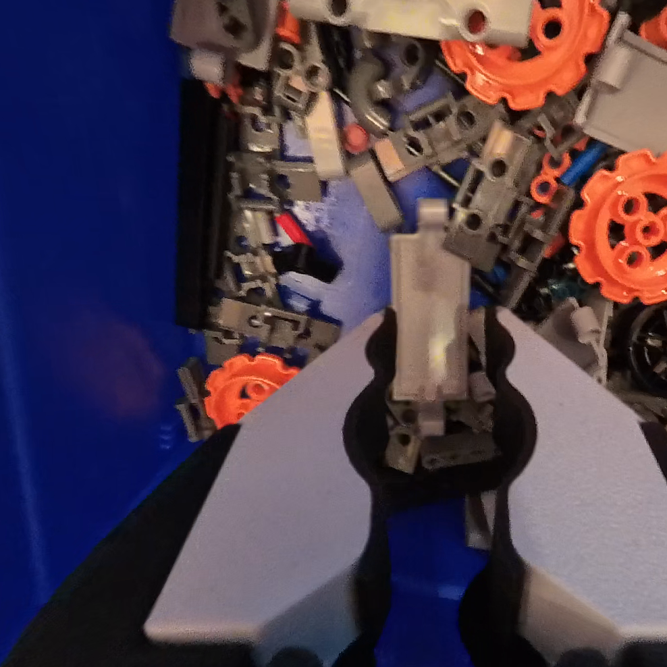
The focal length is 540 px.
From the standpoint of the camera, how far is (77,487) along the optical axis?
0.525 feet

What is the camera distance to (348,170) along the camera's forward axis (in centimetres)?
16.3

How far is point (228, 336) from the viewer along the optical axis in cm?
19.5

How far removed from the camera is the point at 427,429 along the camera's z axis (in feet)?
0.563

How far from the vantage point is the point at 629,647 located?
0.176 feet

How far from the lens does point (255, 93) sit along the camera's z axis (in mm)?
161

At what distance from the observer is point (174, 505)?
83 mm

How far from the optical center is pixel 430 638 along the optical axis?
0.505 ft

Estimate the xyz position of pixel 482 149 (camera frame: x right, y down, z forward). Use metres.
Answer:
(0.043, -0.050, 0.150)

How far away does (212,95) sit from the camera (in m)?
0.156
